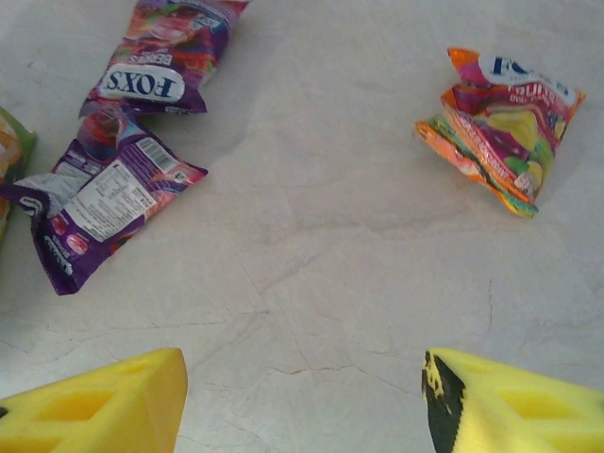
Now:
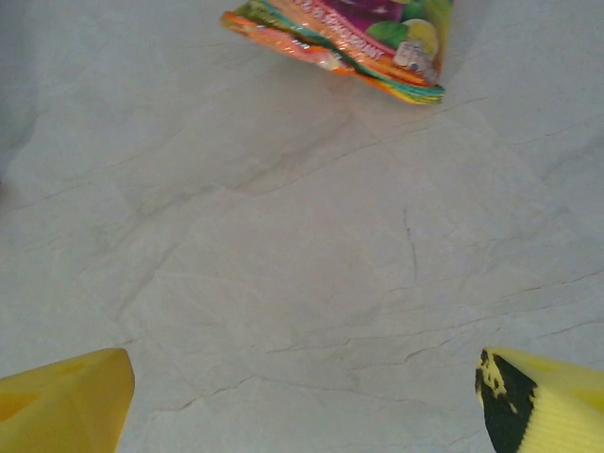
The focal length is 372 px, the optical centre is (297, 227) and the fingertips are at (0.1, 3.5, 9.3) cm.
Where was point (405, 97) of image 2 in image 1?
[511, 206]
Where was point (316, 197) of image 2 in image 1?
[430, 253]
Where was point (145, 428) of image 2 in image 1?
[260, 380]
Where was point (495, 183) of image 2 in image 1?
[559, 283]
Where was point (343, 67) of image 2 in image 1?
[479, 176]
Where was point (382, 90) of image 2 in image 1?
[498, 197]
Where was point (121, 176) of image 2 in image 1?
[293, 196]
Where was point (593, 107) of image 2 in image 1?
out of view
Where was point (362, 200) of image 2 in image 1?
[462, 265]
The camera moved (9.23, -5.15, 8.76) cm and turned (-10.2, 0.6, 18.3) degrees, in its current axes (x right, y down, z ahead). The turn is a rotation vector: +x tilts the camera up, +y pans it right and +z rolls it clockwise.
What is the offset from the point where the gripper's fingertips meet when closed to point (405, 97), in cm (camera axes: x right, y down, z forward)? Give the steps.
Match in image 1: (511, 206)
Lens distortion: small
With the camera's turn undone = (511, 206) rotated by (10.2, -0.6, -18.3) degrees = (486, 71)
Shift in x = 486 - 405 = 81 px
Pixels from centre = 486 - 297 = 189 px
Depth = (focal length * move right - pixels from centre * move ahead) / shift = (372 * 9.23 - 189 * 8.76) / 81 = (3433.56 - 1655.64) / 81 = 1777.92 / 81 = 21.9 cm
Right of the camera = (x - centre x) * depth / focal length = (405 - 297) * 21.9 / 372 = 6.4 cm
Down from the camera = (y - centre y) * depth / focal length = (97 - 227) * 21.9 / 372 = -7.7 cm
Offset = (right, down, depth) - fingertips = (6.4, -7.7, 21.9) - (0.1, 3.5, 9.3) = (6.3, -11.2, 12.6) cm
Would closing now pinch that exact spot? no
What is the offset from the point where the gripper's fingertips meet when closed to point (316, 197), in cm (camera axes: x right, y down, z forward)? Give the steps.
Match in image 1: (430, 253)
Lens distortion: small
With the camera's turn undone = (430, 253) rotated by (10.2, -0.6, -18.3) degrees = (418, 145)
Shift in x = 418 - 316 = 102 px
Pixels from centre = 418 - 297 = 121 px
Depth = (focal length * move right - pixels from centre * move ahead) / shift = (372 * 9.23 - 121 * 8.76) / 102 = (3433.56 - 1059.96) / 102 = 2373.6 / 102 = 23.3 cm
Right of the camera = (x - centre x) * depth / focal length = (316 - 297) * 23.3 / 372 = 1.2 cm
Down from the camera = (y - centre y) * depth / focal length = (197 - 227) * 23.3 / 372 = -1.9 cm
Offset = (right, down, depth) - fingertips = (1.2, -1.9, 23.3) - (0.1, 3.5, 9.3) = (1.1, -5.4, 14.0) cm
Would closing now pinch that exact spot? no
